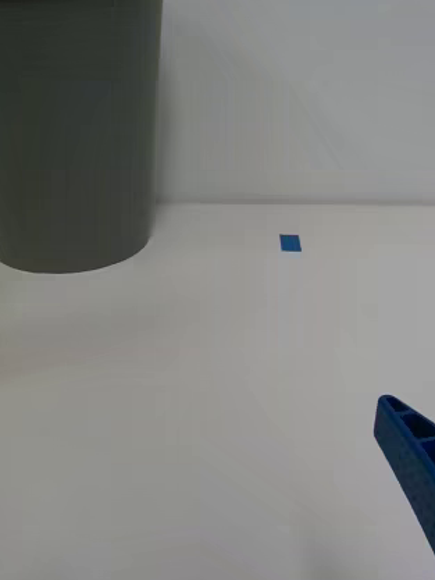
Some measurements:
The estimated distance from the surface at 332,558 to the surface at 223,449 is 7.9 cm.
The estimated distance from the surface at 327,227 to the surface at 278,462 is 33.5 cm.
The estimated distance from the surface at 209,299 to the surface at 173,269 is 6.2 cm.
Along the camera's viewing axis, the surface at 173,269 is 49.3 cm out.
